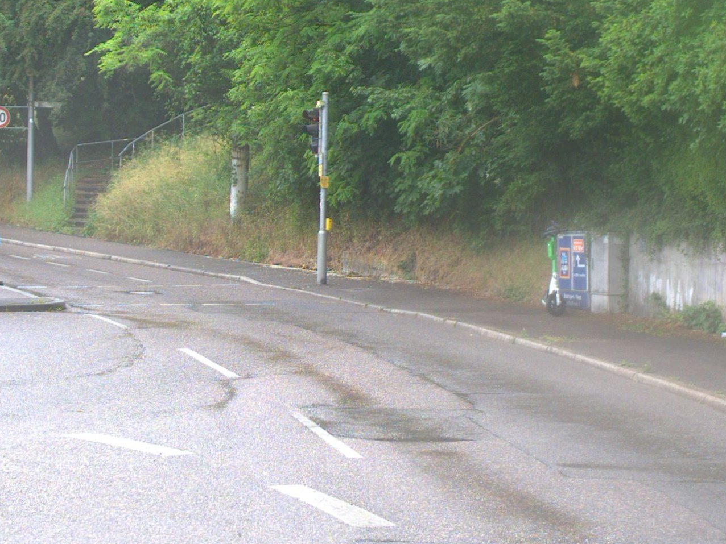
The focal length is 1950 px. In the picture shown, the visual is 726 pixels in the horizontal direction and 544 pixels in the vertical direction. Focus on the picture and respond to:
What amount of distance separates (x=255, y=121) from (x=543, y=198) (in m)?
10.5

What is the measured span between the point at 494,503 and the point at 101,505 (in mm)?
2219

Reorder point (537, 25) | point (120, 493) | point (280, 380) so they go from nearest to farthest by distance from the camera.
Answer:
point (120, 493), point (280, 380), point (537, 25)

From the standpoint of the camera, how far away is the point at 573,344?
2221cm

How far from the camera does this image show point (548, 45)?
25434 millimetres

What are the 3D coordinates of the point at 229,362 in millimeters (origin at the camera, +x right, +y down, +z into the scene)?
(-1397, 933, 20264)

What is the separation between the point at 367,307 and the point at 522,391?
12211mm

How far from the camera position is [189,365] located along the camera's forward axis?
19.9 meters

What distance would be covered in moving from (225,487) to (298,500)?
69 cm

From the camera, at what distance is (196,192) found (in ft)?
145

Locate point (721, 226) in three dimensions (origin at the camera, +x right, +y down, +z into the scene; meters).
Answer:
(4.38, -0.56, 24.03)

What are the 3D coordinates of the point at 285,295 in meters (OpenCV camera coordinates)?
(-1.28, 0.39, 32.03)

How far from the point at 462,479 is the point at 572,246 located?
14.9m

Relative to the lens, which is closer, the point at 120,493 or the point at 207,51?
the point at 120,493

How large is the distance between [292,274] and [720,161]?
13.5 meters

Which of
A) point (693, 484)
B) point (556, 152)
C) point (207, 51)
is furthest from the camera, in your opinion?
point (207, 51)

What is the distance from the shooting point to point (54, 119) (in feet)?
184

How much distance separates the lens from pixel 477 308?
2822 cm

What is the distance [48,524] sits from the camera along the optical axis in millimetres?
10097

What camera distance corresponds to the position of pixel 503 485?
12.0 metres

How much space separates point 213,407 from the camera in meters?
16.2

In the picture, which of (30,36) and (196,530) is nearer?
(196,530)

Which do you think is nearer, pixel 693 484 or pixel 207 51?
pixel 693 484
